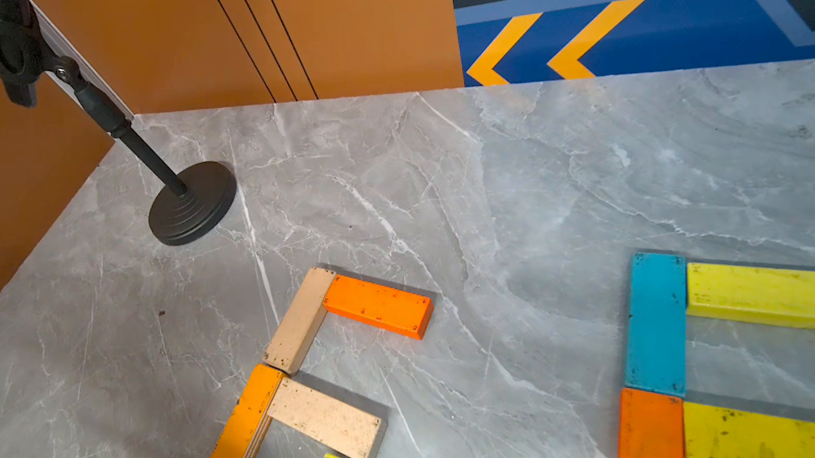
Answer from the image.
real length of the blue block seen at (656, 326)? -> 8.8 cm.
